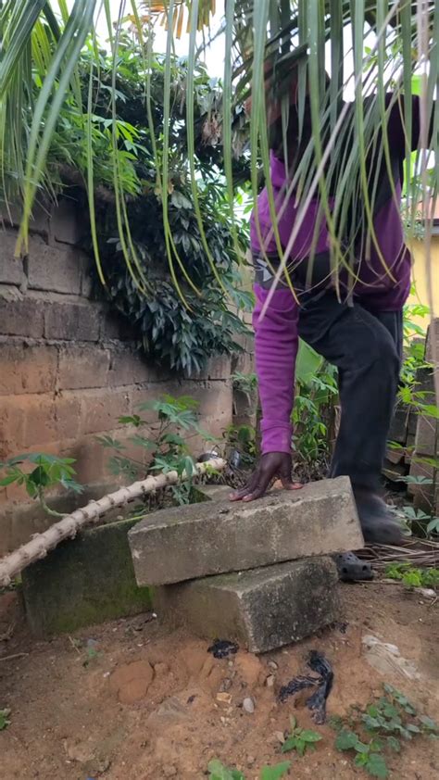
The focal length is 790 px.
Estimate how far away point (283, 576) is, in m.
1.619
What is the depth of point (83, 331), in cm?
246.0
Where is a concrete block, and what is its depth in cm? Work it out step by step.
Pixel: (245, 533)
Edge pixels: (132, 555), (357, 514)
Span in the image = √((357 - 132)² + (555 - 514)²) = 229 px
Physical span ≈ 48.4 cm
Distance from the camera = focal length · physical span / span in the image = 790 · 48.4 / 229 = 167.0 cm
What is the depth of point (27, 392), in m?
2.240
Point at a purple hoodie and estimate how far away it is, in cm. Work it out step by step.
Pixel: (364, 290)
Edge pixels: (264, 451), (414, 98)
Span in the image = √((414 - 264)² + (451 - 98)²) = 384 px
Physical span ≈ 84.0 cm
Distance from the camera = focal length · physical span / span in the image = 790 · 84.0 / 384 = 172.8 cm
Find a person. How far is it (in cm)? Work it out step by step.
Pixel: (334, 320)
Edge pixels: (294, 83), (357, 569)
Span in the image = √((357 - 294)² + (569 - 83)²) = 490 px
Physical span ≈ 105.9 cm
Distance from the camera = focal length · physical span / span in the image = 790 · 105.9 / 490 = 170.7 cm
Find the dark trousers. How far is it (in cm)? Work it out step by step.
Pixel: (358, 378)
Edge pixels: (334, 295), (373, 489)
Span in the image = √((373 - 334)² + (489 - 295)²) = 198 px
Physical span ≈ 42.9 cm
Distance from the camera = focal length · physical span / span in the image = 790 · 42.9 / 198 = 171.2 cm
